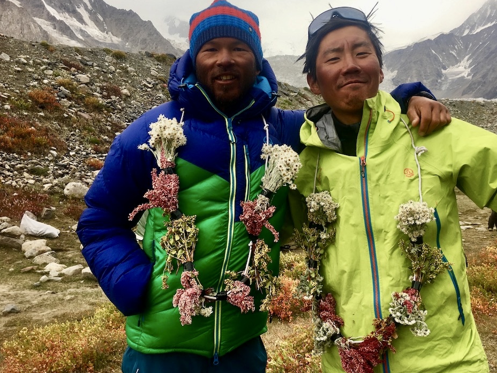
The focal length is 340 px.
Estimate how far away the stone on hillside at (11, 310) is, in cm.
693.8
